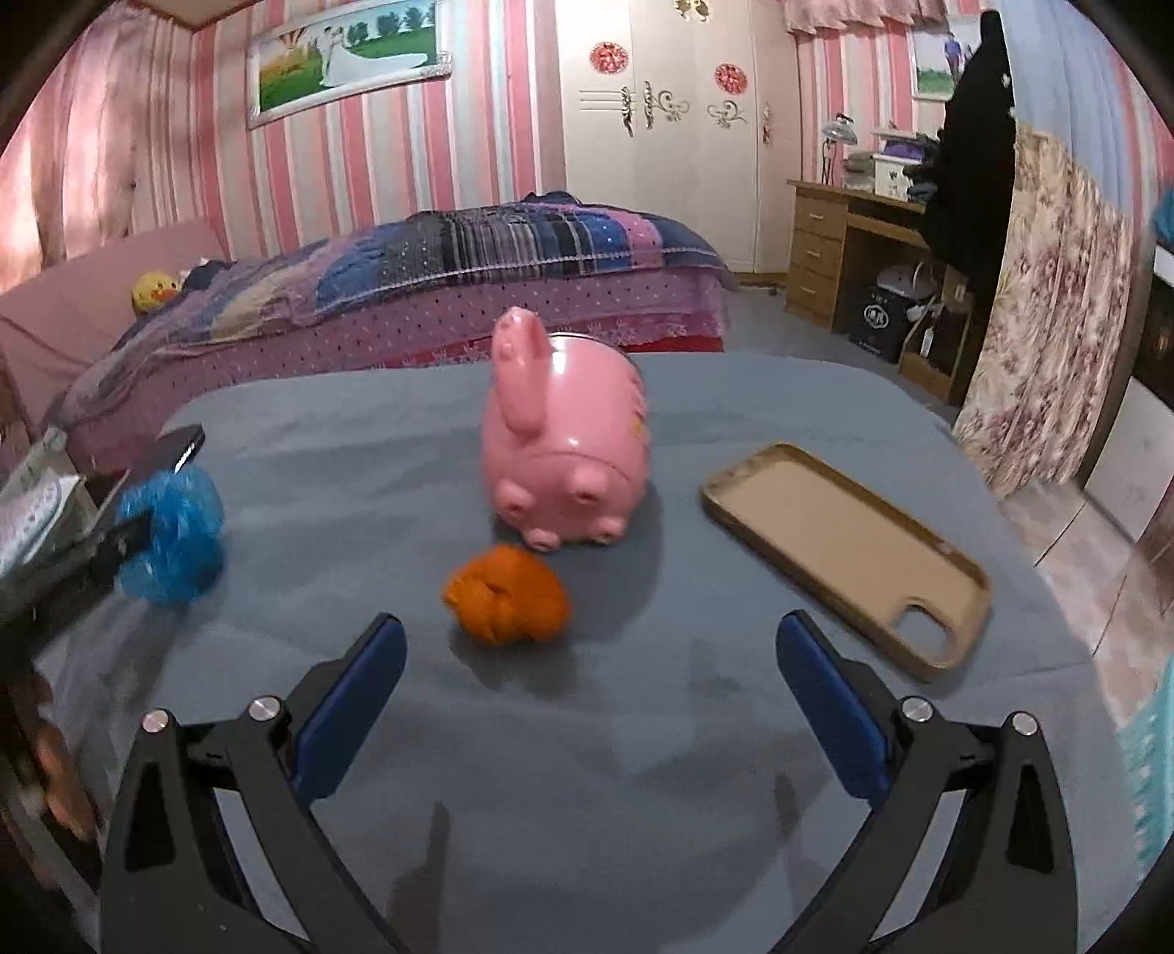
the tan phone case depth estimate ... 7.1in.
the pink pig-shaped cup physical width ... 2.7in.
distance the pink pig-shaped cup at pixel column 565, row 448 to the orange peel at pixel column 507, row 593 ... 2.2in.
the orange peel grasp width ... 1.6in.
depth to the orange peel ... 6.1in.
